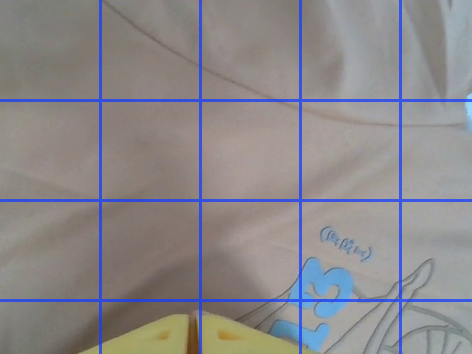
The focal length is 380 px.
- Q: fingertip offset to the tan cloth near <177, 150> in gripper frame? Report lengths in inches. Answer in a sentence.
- The hand-frame displacement from the fingertips to the tan cloth near <177, 150> is 0.2 in left, 0.8 in up and 2.8 in forward.
